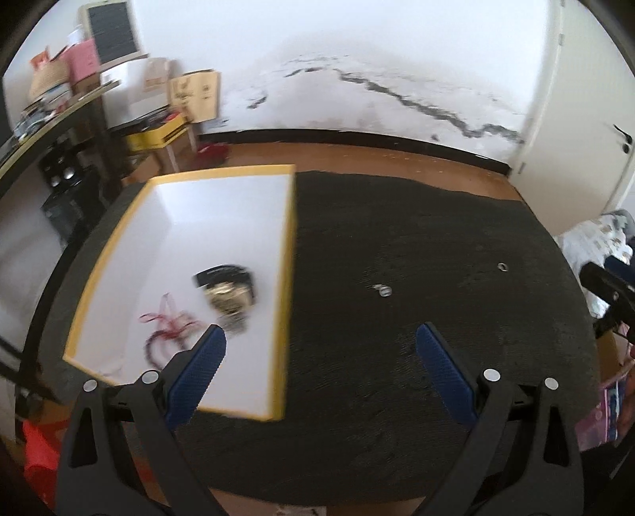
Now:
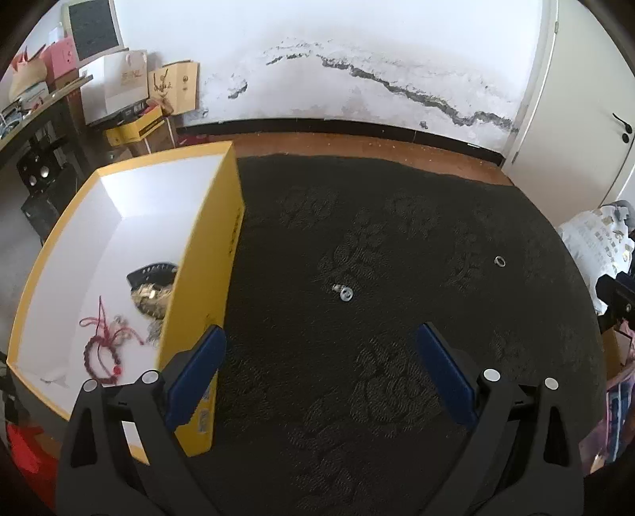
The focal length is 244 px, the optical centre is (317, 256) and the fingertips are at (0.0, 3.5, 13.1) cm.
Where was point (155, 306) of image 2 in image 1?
[228, 301]
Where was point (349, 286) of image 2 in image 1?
[387, 285]
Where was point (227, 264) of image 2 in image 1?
[289, 269]
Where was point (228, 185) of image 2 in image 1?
[292, 202]
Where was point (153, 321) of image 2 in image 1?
[222, 315]
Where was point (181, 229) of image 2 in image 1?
[245, 237]
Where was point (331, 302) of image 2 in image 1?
[373, 298]
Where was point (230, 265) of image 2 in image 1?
[291, 270]
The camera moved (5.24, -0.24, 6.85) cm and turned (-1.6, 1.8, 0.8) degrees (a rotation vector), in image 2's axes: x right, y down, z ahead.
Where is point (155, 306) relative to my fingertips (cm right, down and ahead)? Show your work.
Match in image 1: (228, 301)
Lens distortion: too large to triangulate
Depth by eye ≈ 20.1 cm
Right of the camera ≈ -16.2 cm
Down from the camera ≈ 5.0 cm
Offset = (right, down, depth) - fingertips = (-16.2, 5.0, 20.1) - (0.0, 3.5, 13.1) = (-16.2, 1.5, 7.0) cm
Between the fingers? no
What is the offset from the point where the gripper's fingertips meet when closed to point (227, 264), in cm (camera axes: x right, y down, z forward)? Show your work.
Match in image 1: (289, 269)
Lens distortion: too large to triangulate
Depth by eye ≈ 24.8 cm
Right of the camera ≈ -9.7 cm
Down from the camera ≈ 0.8 cm
Offset = (right, down, depth) - fingertips = (-9.7, 0.8, 24.8) - (0.0, 3.5, 13.1) = (-9.7, -2.7, 11.7) cm
Between the fingers? no
